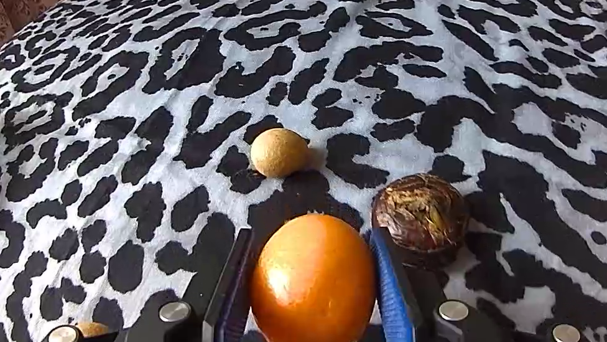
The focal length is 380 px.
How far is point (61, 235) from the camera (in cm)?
18.8
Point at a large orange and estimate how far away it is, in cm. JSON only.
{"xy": [315, 276], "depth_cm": 9.5}
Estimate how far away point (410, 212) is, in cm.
14.8
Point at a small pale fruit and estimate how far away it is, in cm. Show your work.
Position in the image: (280, 152)
Opposite edges: (250, 152), (308, 152)
Size in pixels = 308 - 250 = 58 px
Real size ≈ 2.9 cm
Depth = focal length * real size / size in pixels = 380 * 2.9 / 58 = 19.0 cm
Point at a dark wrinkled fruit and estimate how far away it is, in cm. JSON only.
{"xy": [426, 217], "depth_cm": 14.5}
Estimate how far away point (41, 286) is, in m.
0.165
